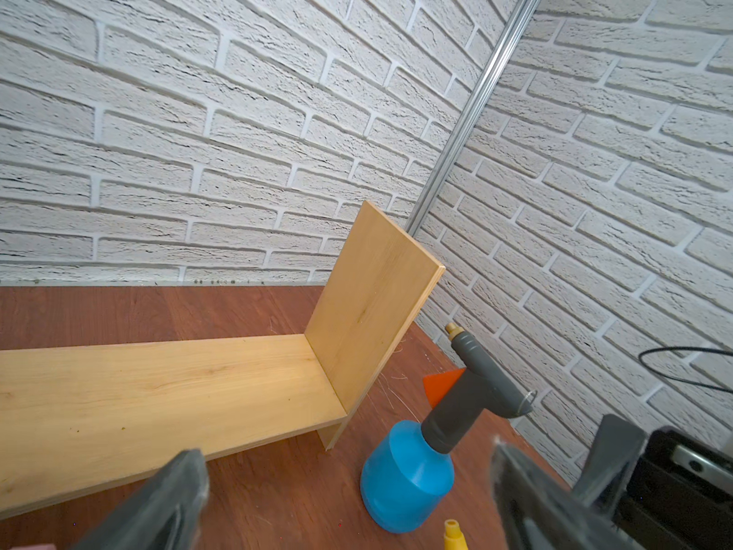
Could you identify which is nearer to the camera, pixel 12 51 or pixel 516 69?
pixel 12 51

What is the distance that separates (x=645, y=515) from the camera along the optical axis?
0.651ft

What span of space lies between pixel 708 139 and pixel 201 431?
838mm

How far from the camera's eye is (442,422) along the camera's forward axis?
346 mm

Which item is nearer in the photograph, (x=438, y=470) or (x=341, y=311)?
(x=438, y=470)

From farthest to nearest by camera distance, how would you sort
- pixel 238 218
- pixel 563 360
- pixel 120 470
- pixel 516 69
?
1. pixel 516 69
2. pixel 563 360
3. pixel 238 218
4. pixel 120 470

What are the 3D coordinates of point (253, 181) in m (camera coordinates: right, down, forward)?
(-0.218, -0.167, 0.584)

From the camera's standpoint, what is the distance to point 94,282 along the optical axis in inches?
20.00

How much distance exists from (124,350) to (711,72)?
93.4 centimetres

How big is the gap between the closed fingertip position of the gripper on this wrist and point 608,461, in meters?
0.183

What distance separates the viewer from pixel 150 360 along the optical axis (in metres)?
0.340

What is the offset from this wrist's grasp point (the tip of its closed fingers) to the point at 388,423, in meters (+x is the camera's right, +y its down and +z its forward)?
(0.041, 0.187, 0.433)

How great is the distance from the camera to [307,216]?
2.310 feet

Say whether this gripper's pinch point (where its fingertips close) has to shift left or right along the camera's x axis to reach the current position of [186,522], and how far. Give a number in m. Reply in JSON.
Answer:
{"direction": "left", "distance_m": 0.045}

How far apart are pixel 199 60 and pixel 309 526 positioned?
59.6cm

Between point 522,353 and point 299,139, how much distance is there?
655 mm

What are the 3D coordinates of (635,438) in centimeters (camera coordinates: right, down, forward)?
(16.5, 9.5, 19.6)

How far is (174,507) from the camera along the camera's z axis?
7.5cm

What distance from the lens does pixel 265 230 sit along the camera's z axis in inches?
25.84

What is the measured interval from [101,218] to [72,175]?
69mm

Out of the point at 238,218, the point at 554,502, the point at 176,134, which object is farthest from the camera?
the point at 238,218

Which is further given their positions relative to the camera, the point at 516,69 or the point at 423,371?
the point at 516,69

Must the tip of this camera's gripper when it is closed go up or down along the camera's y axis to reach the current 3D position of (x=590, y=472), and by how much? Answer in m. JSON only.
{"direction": "down", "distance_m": 0.055}

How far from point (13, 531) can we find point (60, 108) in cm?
43.6

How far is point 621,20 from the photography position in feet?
2.016

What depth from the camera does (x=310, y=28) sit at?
1.641 feet

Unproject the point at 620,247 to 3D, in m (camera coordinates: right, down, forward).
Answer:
(0.478, -0.047, 0.611)
